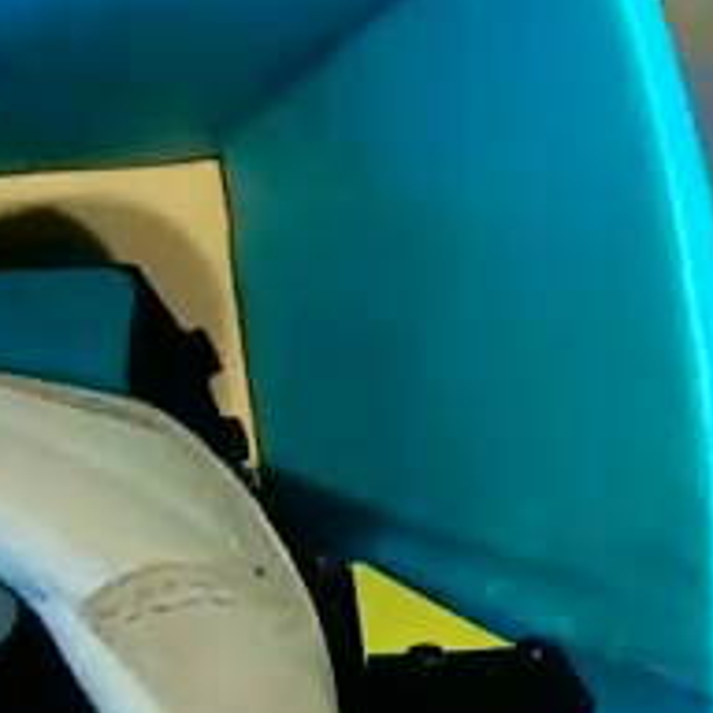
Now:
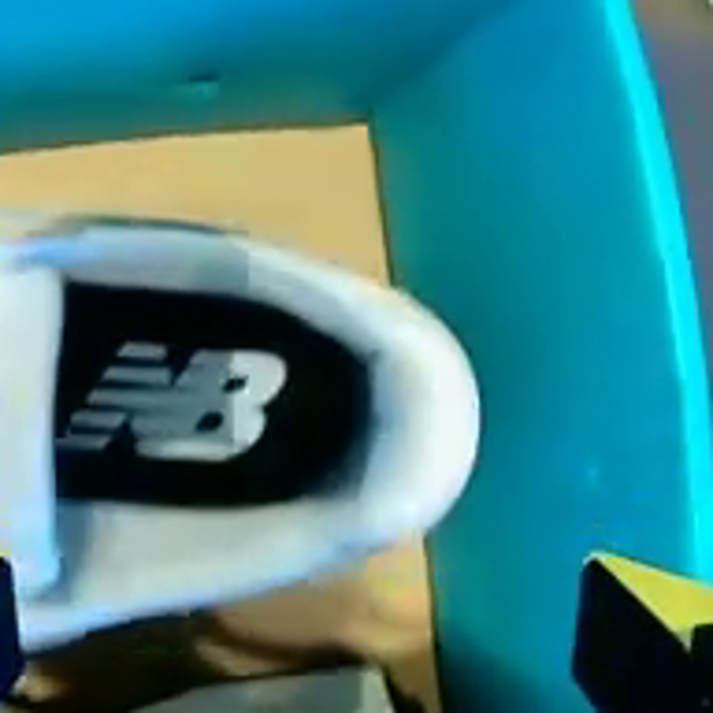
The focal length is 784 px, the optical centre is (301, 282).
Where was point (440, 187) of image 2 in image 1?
[320, 257]
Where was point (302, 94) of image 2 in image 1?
[137, 116]
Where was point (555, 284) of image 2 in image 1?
[501, 440]
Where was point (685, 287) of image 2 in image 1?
out of view
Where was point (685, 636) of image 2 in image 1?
on the gripper
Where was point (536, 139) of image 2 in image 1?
[476, 201]
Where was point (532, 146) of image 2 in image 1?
[469, 213]
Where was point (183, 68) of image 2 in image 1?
out of view
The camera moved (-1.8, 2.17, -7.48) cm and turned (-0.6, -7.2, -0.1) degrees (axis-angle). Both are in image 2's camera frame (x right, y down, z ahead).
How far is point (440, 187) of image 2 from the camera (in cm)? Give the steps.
In image 1: (320, 257)
Lens distortion: small
Corrected for the turn = (320, 257) rotated by (0.6, 7.2, 0.1) degrees = (419, 249)
Parallax in y = 249 - 187 = 62 px
Pixels from centre = 249 - 282 = -33 px
Depth = (focal length · move down - pixels from centre · move ahead) / parallax = (784 · 2.17 - (-33) · (-7.48)) / 62 = (1701.28 - 246.84) / 62 = 1454.44 / 62 = 23.5 cm
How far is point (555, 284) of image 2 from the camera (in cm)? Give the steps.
In image 1: (501, 440)
Lens distortion: too large to triangulate
Estimated depth ≈ 18.2 cm
